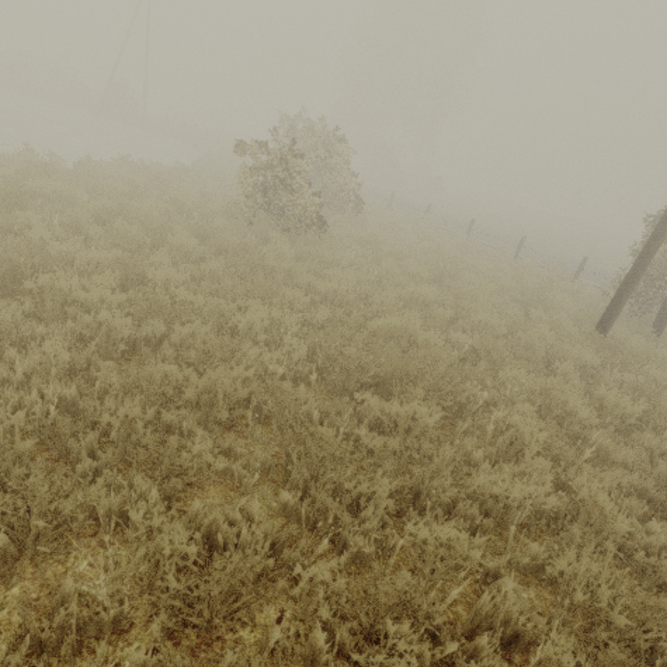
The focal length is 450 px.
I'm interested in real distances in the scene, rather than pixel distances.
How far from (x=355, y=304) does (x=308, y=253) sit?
9.77 ft

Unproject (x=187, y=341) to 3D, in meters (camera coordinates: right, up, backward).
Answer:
(-1.73, -0.09, -5.19)

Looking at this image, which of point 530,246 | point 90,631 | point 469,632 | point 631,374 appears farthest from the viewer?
point 530,246

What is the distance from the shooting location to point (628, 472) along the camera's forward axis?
546 cm

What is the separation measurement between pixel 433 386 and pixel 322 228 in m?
7.29

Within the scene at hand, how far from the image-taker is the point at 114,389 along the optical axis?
13.7 ft

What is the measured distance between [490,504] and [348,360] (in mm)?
2200

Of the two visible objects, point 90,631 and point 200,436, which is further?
point 200,436

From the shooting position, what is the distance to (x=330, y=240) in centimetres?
1250

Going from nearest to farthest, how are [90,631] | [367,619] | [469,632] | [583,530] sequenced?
[90,631] → [367,619] → [469,632] → [583,530]

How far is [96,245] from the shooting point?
25.6ft

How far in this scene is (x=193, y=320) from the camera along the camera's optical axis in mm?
6010

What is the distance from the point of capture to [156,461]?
142 inches

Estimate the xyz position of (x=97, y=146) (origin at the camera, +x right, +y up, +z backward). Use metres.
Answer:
(-11.97, 9.47, -21.69)

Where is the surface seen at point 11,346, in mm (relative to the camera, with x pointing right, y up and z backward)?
(-3396, -129, -4523)

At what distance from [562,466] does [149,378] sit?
4457 mm

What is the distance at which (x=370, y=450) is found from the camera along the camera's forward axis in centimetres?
493

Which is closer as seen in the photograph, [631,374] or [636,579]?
[636,579]

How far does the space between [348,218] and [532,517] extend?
12997 mm

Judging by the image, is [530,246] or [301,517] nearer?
[301,517]
